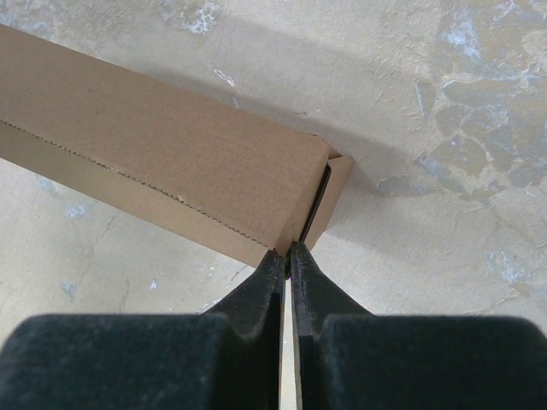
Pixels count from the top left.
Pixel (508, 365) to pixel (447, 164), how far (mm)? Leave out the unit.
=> 201
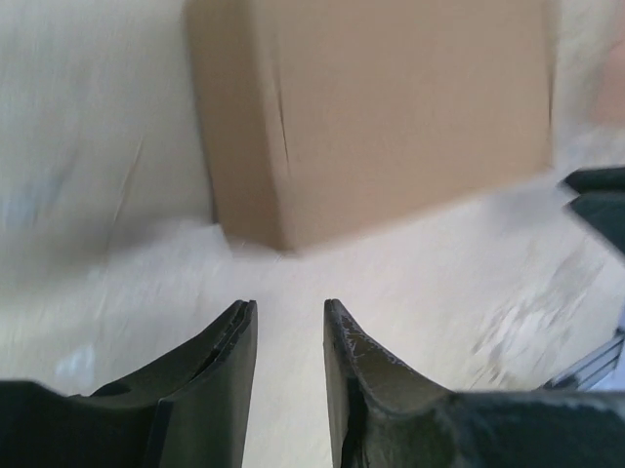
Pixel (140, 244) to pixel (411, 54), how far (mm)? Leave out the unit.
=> 129
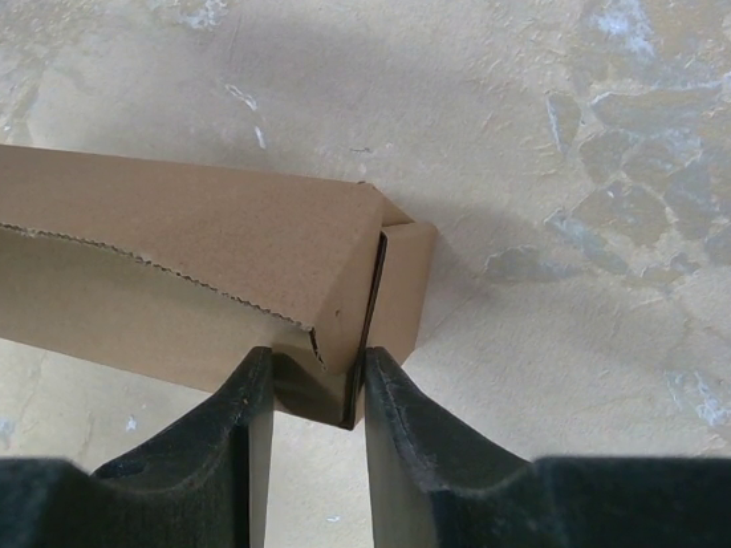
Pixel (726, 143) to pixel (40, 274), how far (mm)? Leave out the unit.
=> 222
